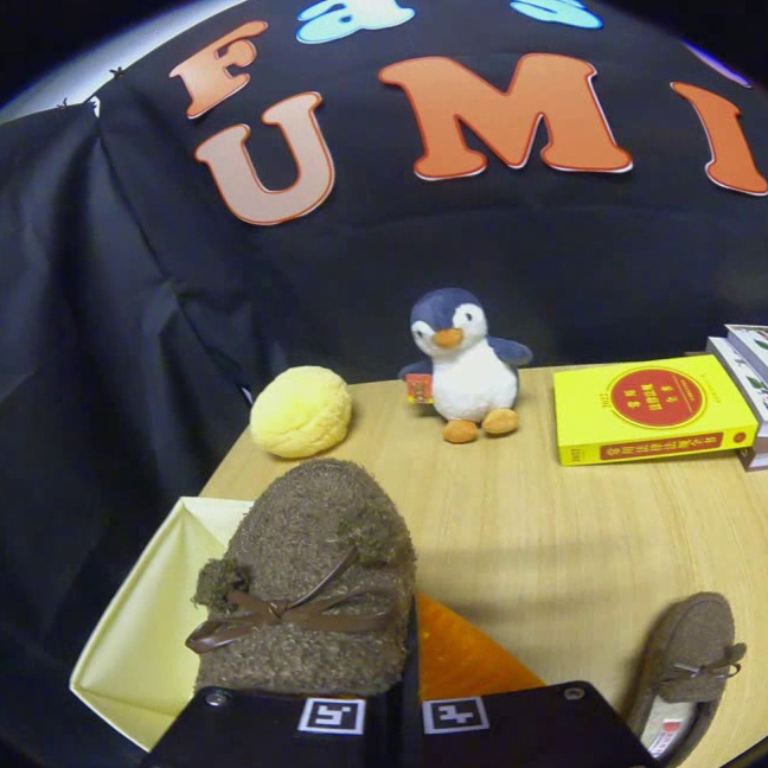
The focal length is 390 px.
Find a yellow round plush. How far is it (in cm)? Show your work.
Position in the image: (304, 405)
Opposite edges: (250, 412), (351, 412)
Span in pixels = 351 - 250 = 101 px
True span ≈ 15.4 cm
Depth = focal length * true span / span in pixels = 390 * 15.4 / 101 = 59.5 cm
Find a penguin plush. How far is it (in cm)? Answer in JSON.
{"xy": [472, 360], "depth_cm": 50.5}
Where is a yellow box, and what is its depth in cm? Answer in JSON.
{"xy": [661, 408], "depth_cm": 41.3}
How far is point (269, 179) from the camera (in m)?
0.588
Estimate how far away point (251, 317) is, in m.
0.902
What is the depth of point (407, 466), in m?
0.537
